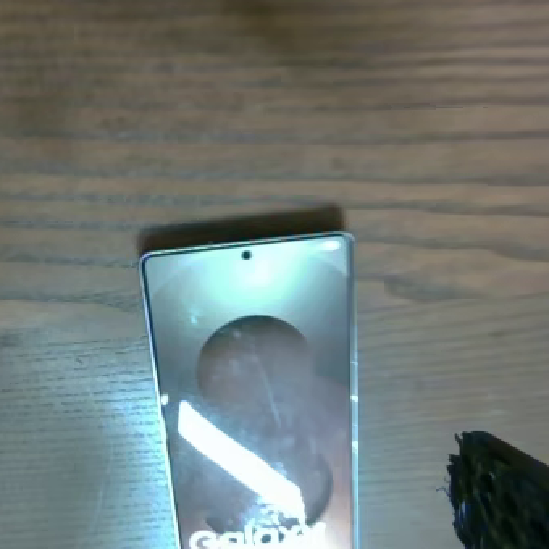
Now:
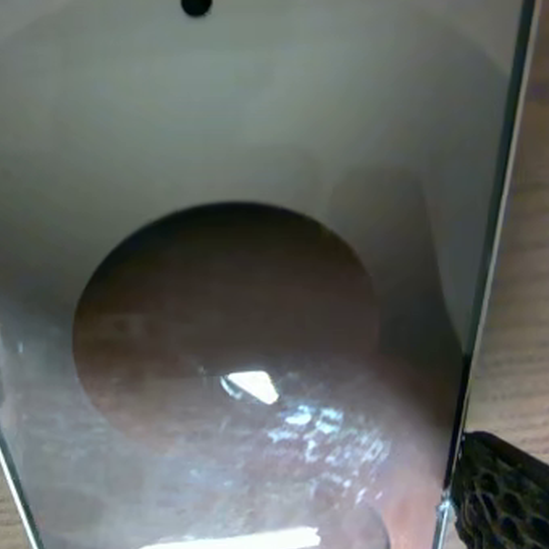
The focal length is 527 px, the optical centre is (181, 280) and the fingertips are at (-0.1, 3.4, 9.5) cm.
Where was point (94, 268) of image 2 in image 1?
[207, 339]
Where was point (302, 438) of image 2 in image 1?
[287, 415]
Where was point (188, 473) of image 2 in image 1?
[239, 431]
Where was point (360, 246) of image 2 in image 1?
[306, 333]
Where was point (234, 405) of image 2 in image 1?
[258, 398]
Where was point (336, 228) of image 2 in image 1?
[294, 324]
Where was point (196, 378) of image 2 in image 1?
[242, 384]
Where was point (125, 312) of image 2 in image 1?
[216, 357]
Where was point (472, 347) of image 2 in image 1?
[350, 375]
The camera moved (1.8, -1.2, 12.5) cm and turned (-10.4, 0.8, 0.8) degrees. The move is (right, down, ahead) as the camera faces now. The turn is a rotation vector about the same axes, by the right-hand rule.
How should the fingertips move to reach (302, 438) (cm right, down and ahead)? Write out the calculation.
Match in image 1: (287, 415)
Lens distortion: small
Without the rotation = (287, 415) rotated by (10.4, -0.8, -0.8) degrees = (278, 315)
Disparity in y = 315 - 438 = -123 px
Pixels from centre = 315 - 280 = 35 px
Depth = (focal length * move down - pixels from centre * move ahead) / disparity = (527 * (-1.2) - 35 * 12.5) / (-123) = (-632.4 - 437.5) / (-123) = -1069.9 / (-123) = 8.7 cm
Right of the camera = (x - centre x) * depth / focal length = (302 - 181) * 8.7 / 527 = 2.0 cm
Down from the camera = (y - centre y) * depth / focal length = (438 - 280) * 8.7 / 527 = 2.6 cm
From the fingertips = (right, down, depth) - fingertips = (2.0, 2.6, 8.7) - (-0.1, 3.4, 9.5) = (2.1, -0.8, -0.8) cm
If I closed now, would that point be between the fingertips? maybe
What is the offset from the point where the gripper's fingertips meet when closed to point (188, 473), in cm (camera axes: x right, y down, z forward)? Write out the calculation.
Match in image 1: (239, 431)
Lens distortion: small
Without the rotation = (239, 431) rotated by (10.4, -0.8, -0.8) degrees = (231, 331)
Disparity in y = 331 - 473 = -142 px
Pixels from centre = 331 - 280 = 51 px
Depth = (focal length * move down - pixels from centre * move ahead) / disparity = (527 * (-1.2) - 51 * 12.5) / (-142) = (-632.4 - 637.5) / (-142) = -1269.9 / (-142) = 8.9 cm
Right of the camera = (x - centre x) * depth / focal length = (188 - 181) * 8.9 / 527 = 0.1 cm
Down from the camera = (y - centre y) * depth / focal length = (473 - 280) * 8.9 / 527 = 3.3 cm
From the fingertips = (right, down, depth) - fingertips = (0.1, 3.3, 8.9) - (-0.1, 3.4, 9.5) = (0.2, -0.1, -0.6) cm
If I closed now, would that point be between the fingertips? yes
